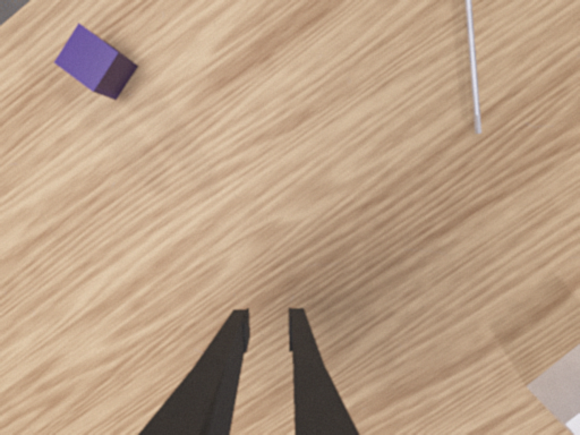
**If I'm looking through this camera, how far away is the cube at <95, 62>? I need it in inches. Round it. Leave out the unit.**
7

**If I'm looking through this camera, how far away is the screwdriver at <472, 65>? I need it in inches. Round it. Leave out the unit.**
7

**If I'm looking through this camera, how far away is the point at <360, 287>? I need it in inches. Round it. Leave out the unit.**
8

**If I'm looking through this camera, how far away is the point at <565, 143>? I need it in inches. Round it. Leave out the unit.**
8

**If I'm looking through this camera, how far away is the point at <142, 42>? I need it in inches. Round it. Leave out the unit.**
8

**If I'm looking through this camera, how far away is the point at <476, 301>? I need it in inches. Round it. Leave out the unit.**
8

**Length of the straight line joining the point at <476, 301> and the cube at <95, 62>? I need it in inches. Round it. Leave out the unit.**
10

